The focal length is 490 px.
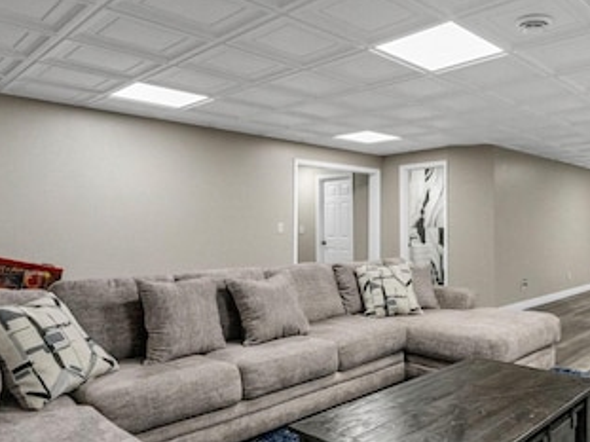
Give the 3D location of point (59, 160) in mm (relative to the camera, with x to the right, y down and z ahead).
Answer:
(-2052, -566, 5149)

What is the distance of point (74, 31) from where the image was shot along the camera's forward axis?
3.24 metres

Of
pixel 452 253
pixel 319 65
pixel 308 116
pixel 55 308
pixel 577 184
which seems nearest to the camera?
pixel 55 308

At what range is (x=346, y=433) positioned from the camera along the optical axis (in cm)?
183

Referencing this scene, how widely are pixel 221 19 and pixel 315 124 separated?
104 inches

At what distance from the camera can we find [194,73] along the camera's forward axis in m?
3.89

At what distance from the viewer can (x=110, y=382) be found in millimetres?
2551

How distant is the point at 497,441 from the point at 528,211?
19.8ft

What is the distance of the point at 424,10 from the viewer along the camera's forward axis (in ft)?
8.20

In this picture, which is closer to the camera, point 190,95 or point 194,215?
point 190,95

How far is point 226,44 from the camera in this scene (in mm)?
3252

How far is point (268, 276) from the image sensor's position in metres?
3.75

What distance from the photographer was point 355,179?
797 cm

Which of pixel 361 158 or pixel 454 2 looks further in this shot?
pixel 361 158

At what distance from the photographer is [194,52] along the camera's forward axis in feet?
11.3

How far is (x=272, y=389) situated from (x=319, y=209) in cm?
589

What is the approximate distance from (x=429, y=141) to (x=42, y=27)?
172 inches

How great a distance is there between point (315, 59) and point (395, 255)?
443cm

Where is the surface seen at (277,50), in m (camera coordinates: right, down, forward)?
(-0.07, -1.11, 3.29)

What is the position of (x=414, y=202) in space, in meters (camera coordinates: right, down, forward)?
(1.86, -0.29, 7.31)

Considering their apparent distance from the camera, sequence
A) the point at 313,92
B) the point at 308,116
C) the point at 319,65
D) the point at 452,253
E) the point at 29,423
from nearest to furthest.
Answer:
the point at 29,423, the point at 319,65, the point at 313,92, the point at 308,116, the point at 452,253

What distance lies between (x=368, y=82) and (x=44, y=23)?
6.78 feet

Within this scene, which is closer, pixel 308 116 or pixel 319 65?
pixel 319 65
